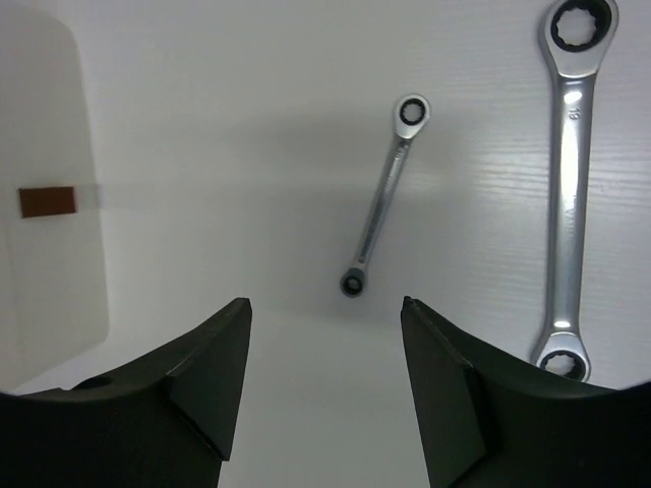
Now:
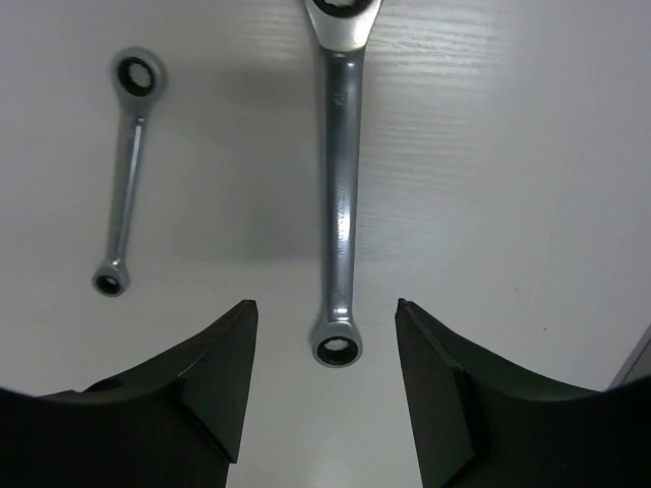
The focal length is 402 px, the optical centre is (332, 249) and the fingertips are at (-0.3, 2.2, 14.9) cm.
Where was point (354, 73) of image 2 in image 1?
[586, 95]
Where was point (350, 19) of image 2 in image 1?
[584, 53]
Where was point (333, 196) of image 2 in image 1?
[561, 198]
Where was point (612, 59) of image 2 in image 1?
out of view
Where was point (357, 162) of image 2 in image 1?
[587, 168]
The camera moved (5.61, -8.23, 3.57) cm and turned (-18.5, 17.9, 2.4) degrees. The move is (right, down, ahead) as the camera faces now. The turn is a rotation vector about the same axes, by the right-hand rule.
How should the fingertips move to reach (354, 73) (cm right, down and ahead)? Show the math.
Same point in image 1: (586, 95)
Lens distortion: small
Without the rotation = (586, 95) rotated by (18.5, -17.9, -2.4) degrees = (455, -53)
Parallax in y = -53 - 73 = -126 px
Pixels from centre = -53 - 249 = -302 px
Depth = (focal length * move down - pixels from centre * move ahead) / parallax = (402 * (-8.23) - (-302) * 3.57) / (-126) = (-3308.46 - (-1078.14)) / (-126) = -2230.32 / (-126) = 17.7 cm
Right of the camera = (x - centre x) * depth / focal length = (354 - 332) * 17.7 / 402 = 1.0 cm
Down from the camera = (y - centre y) * depth / focal length = (73 - 249) * 17.7 / 402 = -7.7 cm
From the fingertips = (right, down, depth) - fingertips = (1.0, -7.7, 17.7) - (-0.3, 2.2, 14.9) = (1.3, -9.9, 2.8) cm
If I closed now, would that point be between the fingertips? no
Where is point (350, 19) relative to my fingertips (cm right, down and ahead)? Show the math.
Same point in image 1: (584, 53)
Lens distortion: small
Without the rotation = (584, 53) rotated by (18.5, -17.9, -2.4) degrees = (458, -107)
Parallax in y = -107 - 19 = -126 px
Pixels from centre = -107 - 249 = -356 px
Depth = (focal length * move down - pixels from centre * move ahead) / parallax = (402 * (-8.23) - (-356) * 3.57) / (-126) = (-3308.46 - (-1270.92)) / (-126) = -2037.54 / (-126) = 16.2 cm
Right of the camera = (x - centre x) * depth / focal length = (350 - 332) * 16.2 / 402 = 0.7 cm
Down from the camera = (y - centre y) * depth / focal length = (19 - 249) * 16.2 / 402 = -9.3 cm
From the fingertips = (right, down, depth) - fingertips = (0.7, -9.3, 16.2) - (-0.3, 2.2, 14.9) = (1.0, -11.5, 1.3) cm
If I closed now, would that point be between the fingertips? no
